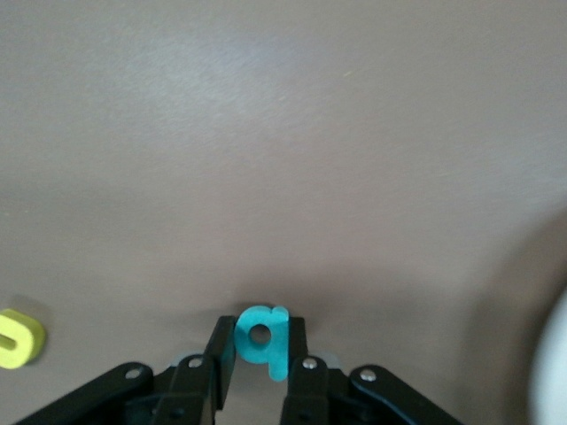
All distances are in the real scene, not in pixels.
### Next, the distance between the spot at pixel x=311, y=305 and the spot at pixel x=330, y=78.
4.3 inches

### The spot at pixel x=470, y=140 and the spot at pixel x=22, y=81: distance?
8.5 inches

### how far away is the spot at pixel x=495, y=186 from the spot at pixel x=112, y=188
7.2 inches

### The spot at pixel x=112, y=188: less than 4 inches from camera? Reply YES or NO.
NO

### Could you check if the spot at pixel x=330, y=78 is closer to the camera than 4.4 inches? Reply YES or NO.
NO

